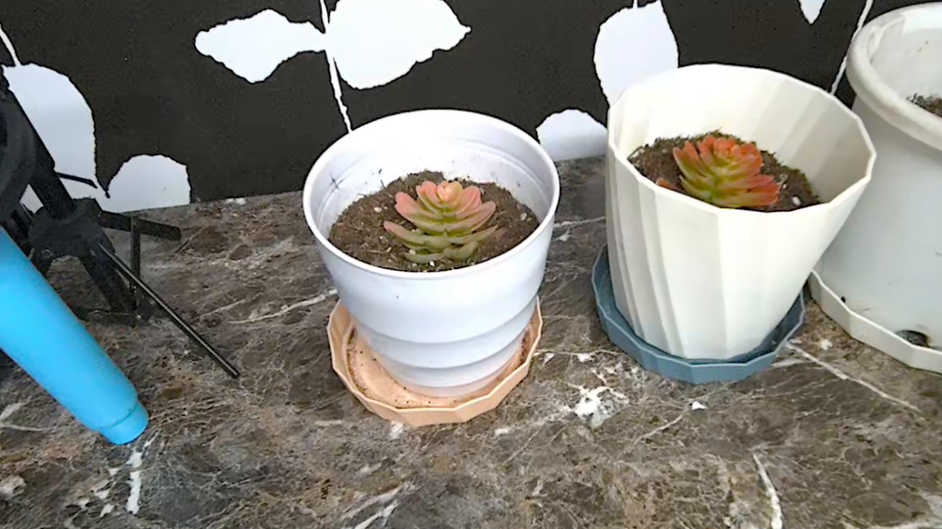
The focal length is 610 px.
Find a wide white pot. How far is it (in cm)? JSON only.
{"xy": [710, 268], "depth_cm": 31.0}
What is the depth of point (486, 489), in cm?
33.6
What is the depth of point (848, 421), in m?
0.358
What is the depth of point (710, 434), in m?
0.355
